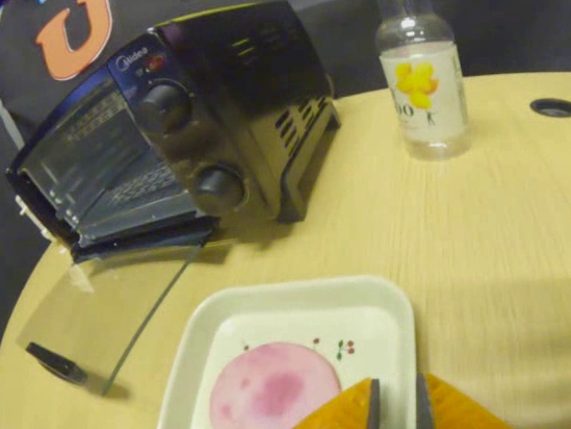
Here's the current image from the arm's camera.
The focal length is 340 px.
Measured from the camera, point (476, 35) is 430 mm away.
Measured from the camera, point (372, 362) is 144 mm away.
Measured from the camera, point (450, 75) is 214 mm away.
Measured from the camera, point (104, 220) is 412 mm away.
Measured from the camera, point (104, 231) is 379 mm away.
